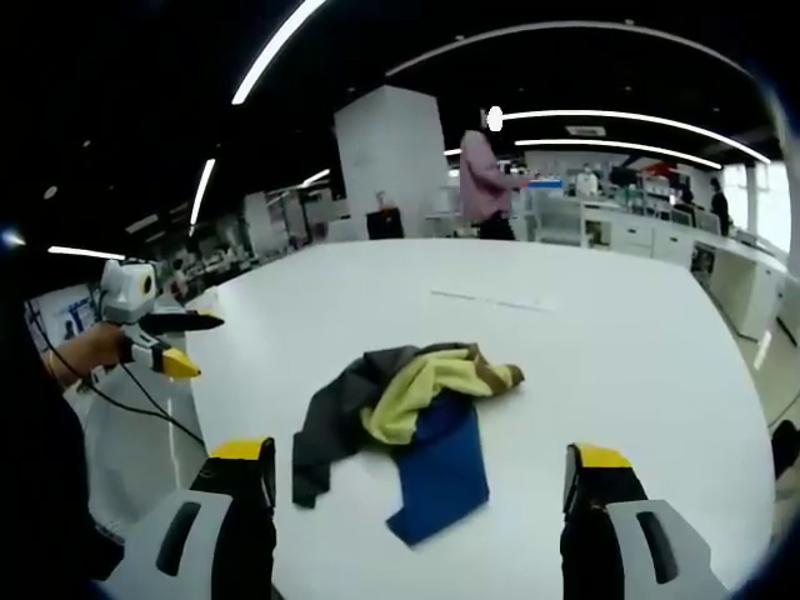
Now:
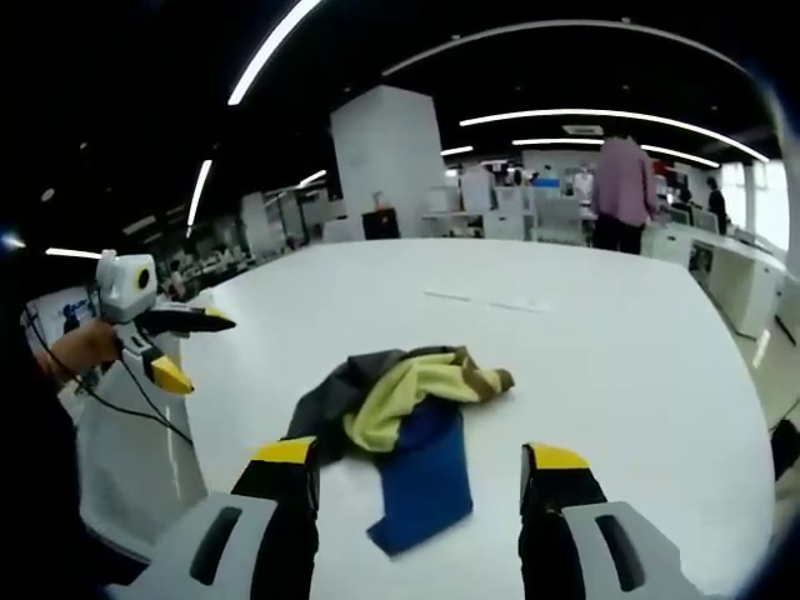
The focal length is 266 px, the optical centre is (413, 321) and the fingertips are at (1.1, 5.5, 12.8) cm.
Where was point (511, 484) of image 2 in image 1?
[525, 474]
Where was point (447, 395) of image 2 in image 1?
[462, 389]
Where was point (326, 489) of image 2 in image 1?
[342, 482]
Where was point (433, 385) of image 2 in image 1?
[448, 379]
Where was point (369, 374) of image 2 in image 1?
[385, 370]
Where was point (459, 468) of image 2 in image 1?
[475, 459]
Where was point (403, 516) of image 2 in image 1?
[421, 507]
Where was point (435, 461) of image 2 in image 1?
[451, 453]
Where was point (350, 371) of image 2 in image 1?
[366, 367]
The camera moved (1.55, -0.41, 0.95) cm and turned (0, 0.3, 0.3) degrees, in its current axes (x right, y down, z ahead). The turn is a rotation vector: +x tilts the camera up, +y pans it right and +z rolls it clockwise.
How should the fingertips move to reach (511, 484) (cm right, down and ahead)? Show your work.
Match in image 1: (525, 474)
Lens distortion: too large to triangulate
Depth ~ 19.6 cm
Right of the camera ~ 8.9 cm
Down from the camera ~ 14.8 cm
Offset = (right, down, depth) - fingertips = (8.9, 14.8, 19.6) - (1.1, 5.5, 12.8) = (7.8, 9.3, 6.8) cm
Between the fingers? no
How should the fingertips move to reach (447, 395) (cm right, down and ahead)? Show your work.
Match in image 1: (462, 389)
Lens distortion: small
With the camera's turn undone = (462, 389) rotated by (0, -0.3, -0.3) degrees = (461, 389)
Disparity in x = 461 - 447 = 14 px
Pixels from centre = 461 - 413 = 48 px
Depth = (focal length * move right - pixels from centre * move ahead) / disparity = (266 * 1.55 - 48 * 0.95) / 14 = (412.3 - 45.6) / 14 = 366.7 / 14 = 26.2 cm
Right of the camera ~ 3.4 cm
Down from the camera ~ 7.5 cm
Offset = (right, down, depth) - fingertips = (3.4, 7.5, 26.2) - (1.1, 5.5, 12.8) = (2.3, 2.0, 13.4) cm
Between the fingers? no
